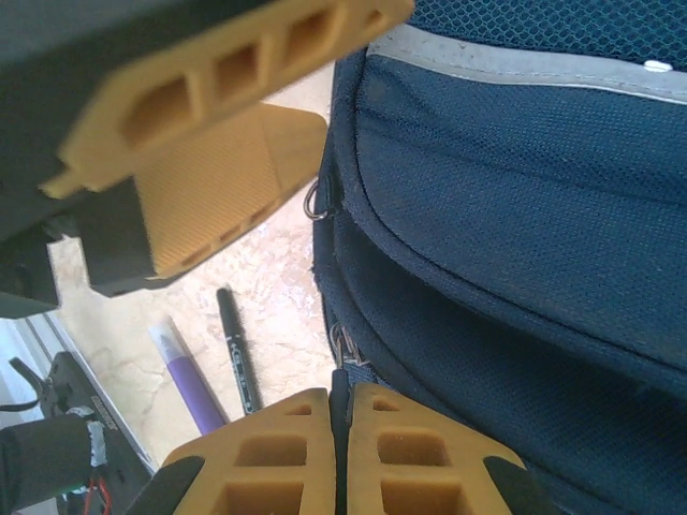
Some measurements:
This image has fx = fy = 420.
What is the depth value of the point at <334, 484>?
5.9 cm, roughly.
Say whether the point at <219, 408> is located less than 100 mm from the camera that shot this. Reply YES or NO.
NO.
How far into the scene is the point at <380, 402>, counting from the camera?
About 8.3 cm.
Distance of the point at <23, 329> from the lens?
49.2 cm.
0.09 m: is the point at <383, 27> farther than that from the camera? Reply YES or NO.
NO.
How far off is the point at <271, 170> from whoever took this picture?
It's 12.4 cm away.
